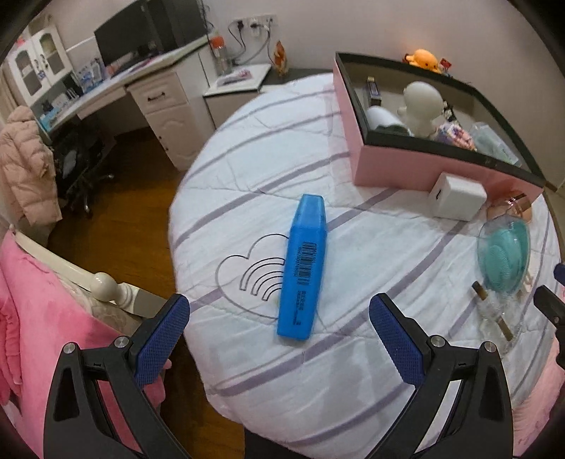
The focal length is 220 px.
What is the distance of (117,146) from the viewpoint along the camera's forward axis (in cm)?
165.4

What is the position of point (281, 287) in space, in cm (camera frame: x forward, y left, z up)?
(13.6, -0.3, -3.5)

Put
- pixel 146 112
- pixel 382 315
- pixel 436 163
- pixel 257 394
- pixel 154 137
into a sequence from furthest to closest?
pixel 154 137 → pixel 146 112 → pixel 436 163 → pixel 257 394 → pixel 382 315

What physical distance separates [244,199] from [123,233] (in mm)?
1286

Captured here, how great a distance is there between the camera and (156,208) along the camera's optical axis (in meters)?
1.14

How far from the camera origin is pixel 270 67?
1.01 metres

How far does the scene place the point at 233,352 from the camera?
0.13m

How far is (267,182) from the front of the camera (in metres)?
0.19

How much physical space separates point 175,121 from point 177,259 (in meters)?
1.05

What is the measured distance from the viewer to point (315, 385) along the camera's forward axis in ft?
0.36

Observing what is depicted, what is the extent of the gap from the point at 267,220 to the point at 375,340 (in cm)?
11.8

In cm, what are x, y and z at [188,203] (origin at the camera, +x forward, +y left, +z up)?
(19.0, 8.3, 2.7)

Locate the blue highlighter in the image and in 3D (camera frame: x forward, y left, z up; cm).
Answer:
(302, 265), at (13.7, -1.6, -2.1)

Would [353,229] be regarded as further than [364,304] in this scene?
Yes

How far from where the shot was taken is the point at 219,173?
0.20 meters

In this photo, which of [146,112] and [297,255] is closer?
[297,255]

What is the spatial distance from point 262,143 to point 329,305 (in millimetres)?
171

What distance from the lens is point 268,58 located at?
1.00 meters
